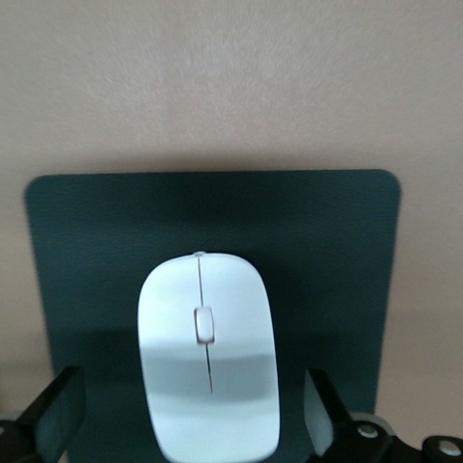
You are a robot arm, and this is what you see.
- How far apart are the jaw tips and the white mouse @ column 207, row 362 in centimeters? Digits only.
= 0.9
